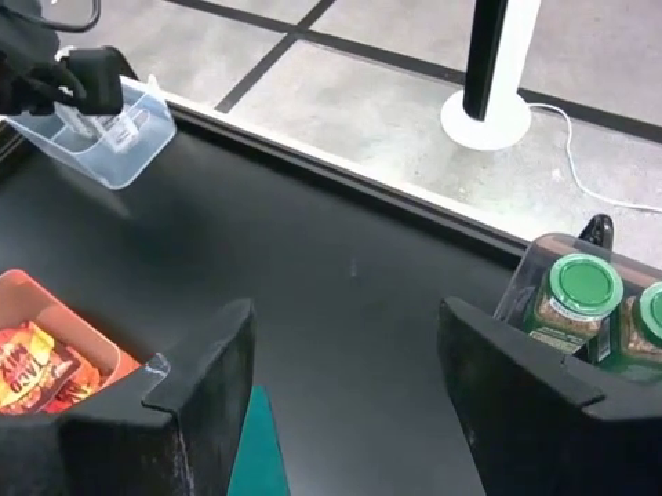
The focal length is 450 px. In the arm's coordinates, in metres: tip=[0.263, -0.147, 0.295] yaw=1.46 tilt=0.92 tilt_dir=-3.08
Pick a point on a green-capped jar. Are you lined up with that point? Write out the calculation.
Green-capped jar: at (578, 298)
Going straight down, the gripper lands at: (407, 458)
Gap right in the image ≈ 0.123 m
Gap up in the image ≈ 0.081 m
Image right, in the arm's axes = (cos(yaw), sin(yaw)) = (cos(1.46), sin(1.46)) = (0.111, 0.994)
Image up, in the arm's axes = (-sin(yaw), cos(yaw)) = (-0.994, 0.111)
Move = gap right * image right + gap up * image up = 0.123 * (0.111, 0.994) + 0.081 * (-0.994, 0.111) = (-0.067, 0.131) m
New position = tip + move = (0.263, -0.147) + (-0.067, 0.131) = (0.196, -0.016) m
Length of the move = sqrt((-0.067)^2 + 0.131^2) = 0.147 m
Lined up (within 0.02 m)? 0.147 >= 0.02, so no
